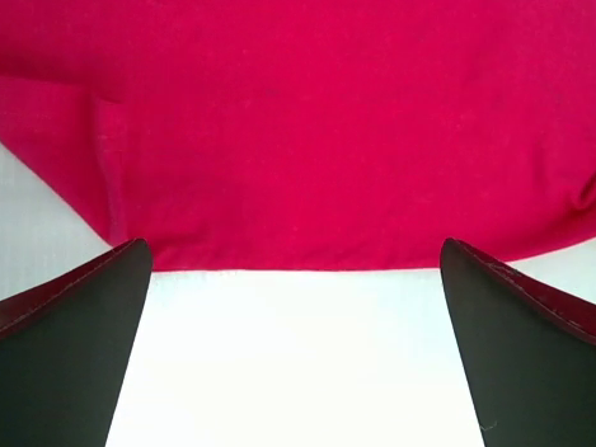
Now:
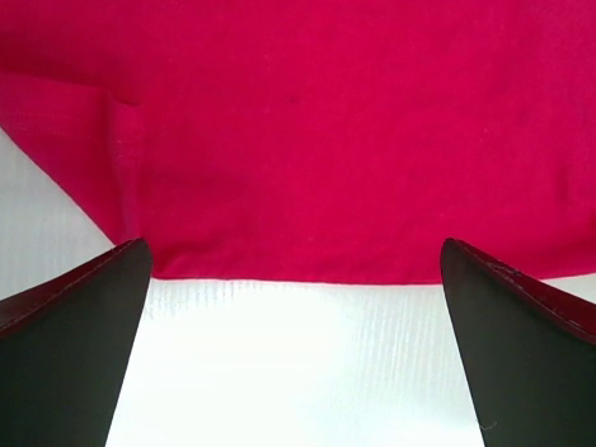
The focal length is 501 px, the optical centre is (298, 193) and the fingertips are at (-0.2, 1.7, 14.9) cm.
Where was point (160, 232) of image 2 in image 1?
[147, 226]
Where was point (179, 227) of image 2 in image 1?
[166, 221]
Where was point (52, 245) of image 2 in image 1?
[42, 242]
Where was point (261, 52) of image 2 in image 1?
[240, 48]
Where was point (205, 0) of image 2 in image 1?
out of view
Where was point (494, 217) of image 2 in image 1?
[473, 201]
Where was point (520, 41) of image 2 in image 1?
[492, 29]
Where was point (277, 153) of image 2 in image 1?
[259, 146]
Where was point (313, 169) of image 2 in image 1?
[295, 161]
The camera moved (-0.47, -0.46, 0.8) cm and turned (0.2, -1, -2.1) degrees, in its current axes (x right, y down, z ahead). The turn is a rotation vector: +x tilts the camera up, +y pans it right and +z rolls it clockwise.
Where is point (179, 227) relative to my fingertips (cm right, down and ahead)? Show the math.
In image 1: (166, 221)
Lens distortion: small
Corrected for the turn = (166, 221) rotated by (-0.2, 1, 2.1) degrees = (174, 218)
Disparity in y = 218 - 227 = -9 px, too small to triangulate
Depth by eye ≈ 24.3 cm
Right of the camera = (x - centre x) * depth / focal length = (179 - 298) * 24.3 / 501 = -5.8 cm
Down from the camera = (y - centre y) * depth / focal length = (227 - 193) * 24.3 / 501 = 1.6 cm
From the fingertips = (right, down, depth) - fingertips = (-5.8, 1.6, 24.3) - (-0.2, 1.7, 14.9) = (-5.6, -0.1, 9.4) cm
Between the fingers? no
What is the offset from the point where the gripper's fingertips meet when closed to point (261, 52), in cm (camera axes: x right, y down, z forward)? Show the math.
In image 1: (240, 48)
Lens distortion: small
Corrected for the turn = (240, 48) rotated by (-0.2, 1, 2.1) degrees = (254, 48)
Disparity in x = 254 - 261 = -7 px, too small to triangulate
Depth by eye ≈ 24.9 cm
Right of the camera = (x - centre x) * depth / focal length = (261 - 298) * 24.9 / 501 = -1.8 cm
Down from the camera = (y - centre y) * depth / focal length = (52 - 193) * 24.9 / 501 = -7.0 cm
From the fingertips = (right, down, depth) - fingertips = (-1.8, -7.0, 24.9) - (-0.2, 1.7, 14.9) = (-1.6, -8.7, 10.0) cm
Between the fingers? no
